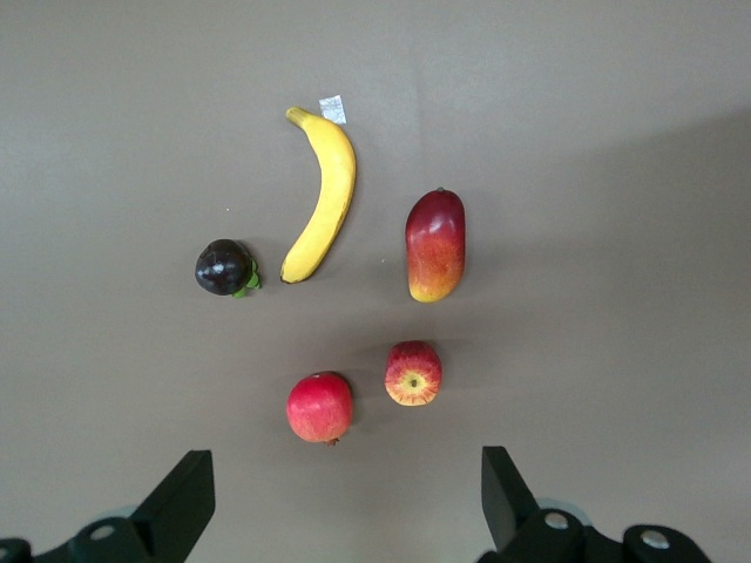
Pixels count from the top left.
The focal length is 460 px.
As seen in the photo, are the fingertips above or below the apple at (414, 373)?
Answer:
below
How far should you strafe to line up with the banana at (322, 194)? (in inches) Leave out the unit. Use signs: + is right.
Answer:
-2.0
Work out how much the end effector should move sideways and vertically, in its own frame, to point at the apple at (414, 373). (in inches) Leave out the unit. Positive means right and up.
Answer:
(1.9, -2.4)
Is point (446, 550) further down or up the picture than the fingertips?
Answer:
down
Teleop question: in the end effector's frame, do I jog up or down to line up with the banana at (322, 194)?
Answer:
up
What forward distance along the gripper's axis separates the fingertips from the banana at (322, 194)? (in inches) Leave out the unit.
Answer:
12.8
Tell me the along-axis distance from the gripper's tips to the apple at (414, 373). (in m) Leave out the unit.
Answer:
0.324
